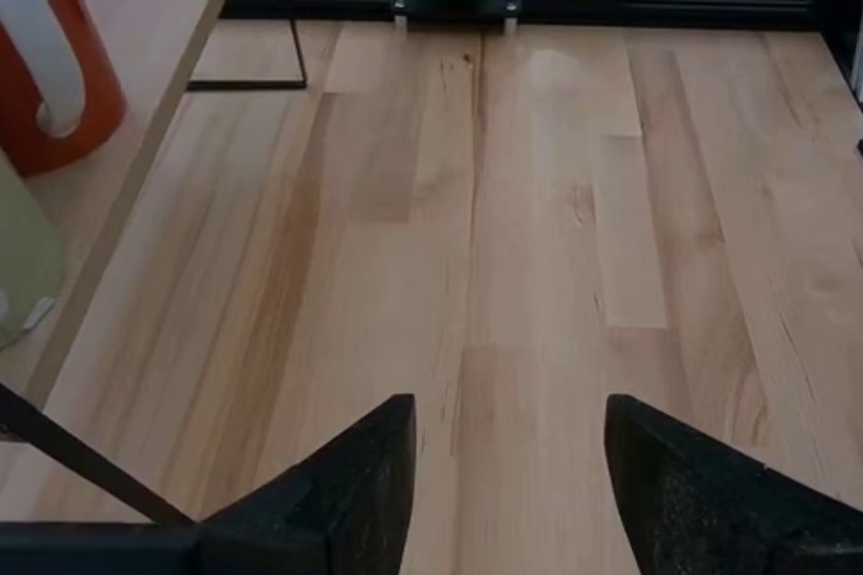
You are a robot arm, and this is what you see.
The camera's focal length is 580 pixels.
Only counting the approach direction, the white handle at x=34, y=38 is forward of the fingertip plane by 10.4 centimetres.
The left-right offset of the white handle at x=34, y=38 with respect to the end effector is 14.8 centimetres to the left.
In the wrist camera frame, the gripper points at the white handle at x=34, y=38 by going up.
